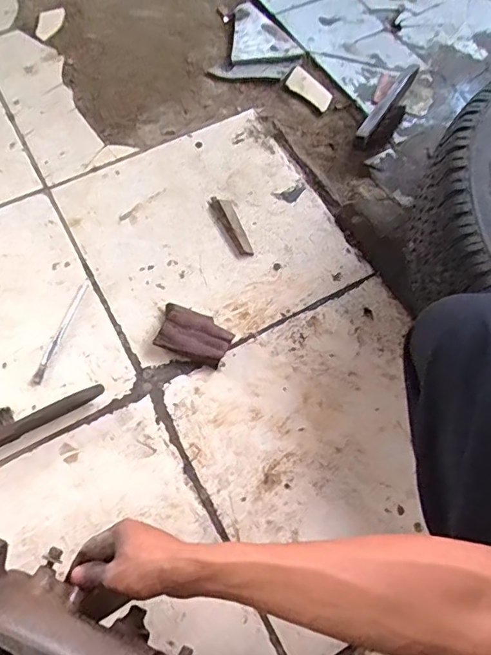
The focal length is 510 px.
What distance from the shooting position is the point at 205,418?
0.706 m

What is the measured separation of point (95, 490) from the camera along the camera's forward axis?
66.5 cm

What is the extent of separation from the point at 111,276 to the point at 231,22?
62.0cm

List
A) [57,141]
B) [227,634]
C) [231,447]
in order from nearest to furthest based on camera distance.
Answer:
[227,634] → [231,447] → [57,141]

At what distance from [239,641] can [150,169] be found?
2.366 ft

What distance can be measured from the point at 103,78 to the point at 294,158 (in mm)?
410

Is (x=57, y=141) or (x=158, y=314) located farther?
(x=57, y=141)

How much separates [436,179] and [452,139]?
0.063 metres

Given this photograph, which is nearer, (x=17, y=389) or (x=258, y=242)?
(x=17, y=389)

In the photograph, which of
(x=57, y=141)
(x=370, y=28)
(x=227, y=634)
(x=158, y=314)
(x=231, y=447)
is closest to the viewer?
(x=227, y=634)

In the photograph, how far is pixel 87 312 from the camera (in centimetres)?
76.4

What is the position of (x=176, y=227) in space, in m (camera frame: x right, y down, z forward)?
(-0.112, -0.163, 0.828)

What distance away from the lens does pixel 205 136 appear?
2.985 ft

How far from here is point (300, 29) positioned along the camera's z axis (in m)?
1.028

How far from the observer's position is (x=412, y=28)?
3.400 ft

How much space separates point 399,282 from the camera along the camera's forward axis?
0.772 meters

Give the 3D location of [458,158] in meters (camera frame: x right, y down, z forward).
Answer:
(0.279, -0.221, 0.664)

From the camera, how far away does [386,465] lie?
68.2cm

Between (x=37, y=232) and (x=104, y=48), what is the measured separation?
17.61 inches

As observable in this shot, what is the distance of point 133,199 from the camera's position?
852 millimetres

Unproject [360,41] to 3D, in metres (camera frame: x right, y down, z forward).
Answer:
(0.227, -0.565, 1.001)

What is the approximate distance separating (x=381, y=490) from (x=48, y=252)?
0.613m

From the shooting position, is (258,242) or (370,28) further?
(370,28)
